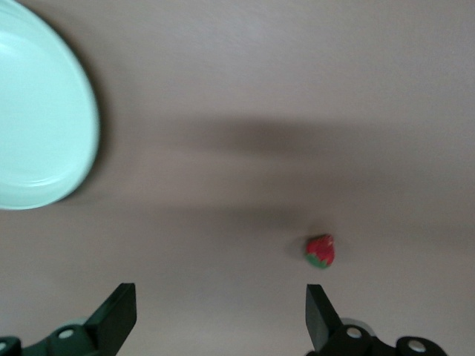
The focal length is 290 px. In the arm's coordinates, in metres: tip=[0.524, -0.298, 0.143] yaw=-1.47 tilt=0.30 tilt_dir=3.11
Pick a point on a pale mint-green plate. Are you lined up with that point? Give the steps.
Pale mint-green plate: at (48, 107)
Where the gripper would land: (235, 189)
Gap right in the picture ≈ -0.174 m
Gap up in the picture ≈ 0.085 m
Picture right, in the arm's axes = (cos(yaw), sin(yaw)) = (cos(-1.47), sin(-1.47)) = (0.101, -0.995)
Picture up, in the arm's axes = (-sin(yaw), cos(yaw)) = (0.995, 0.101)
Move = gap right × picture right + gap up × picture up = -0.174 × (0.101, -0.995) + 0.085 × (0.995, 0.101) = (0.067, 0.182) m
New position = tip + move = (0.524, -0.298) + (0.067, 0.182) = (0.591, -0.116) m
Length of the move = √(0.067² + 0.182²) = 0.194 m
Lined up (within 0.02 m)? 0.194 ≥ 0.02, so no
